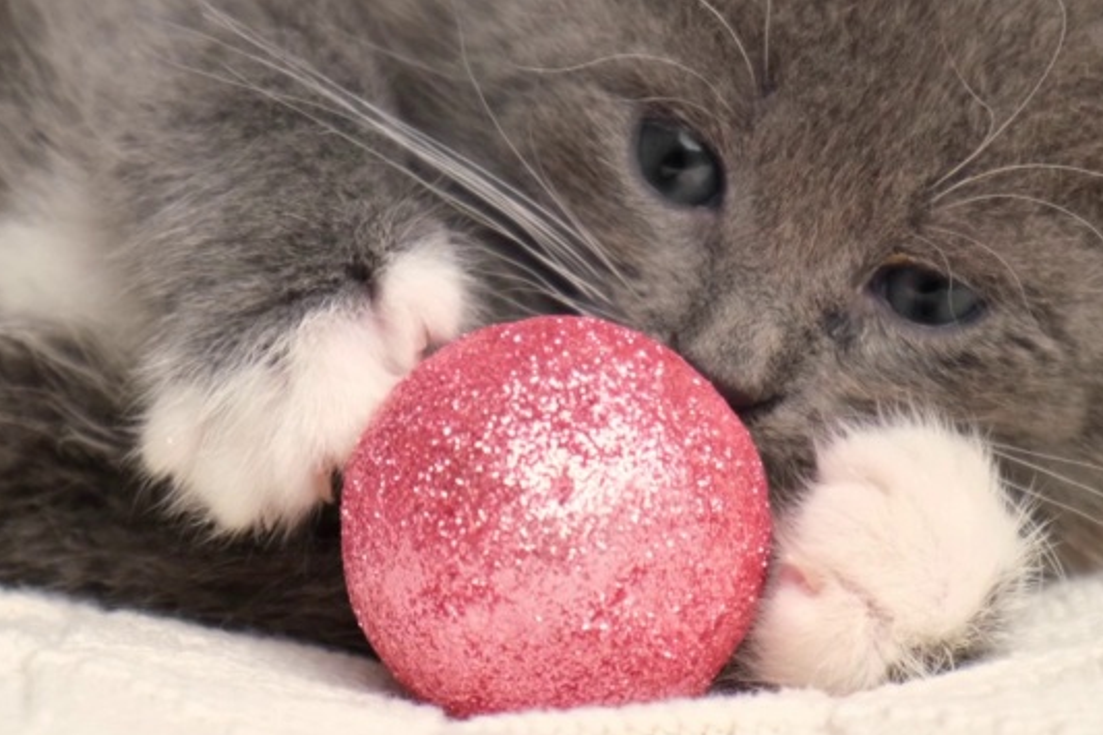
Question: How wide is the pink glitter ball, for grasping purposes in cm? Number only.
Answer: 4.0

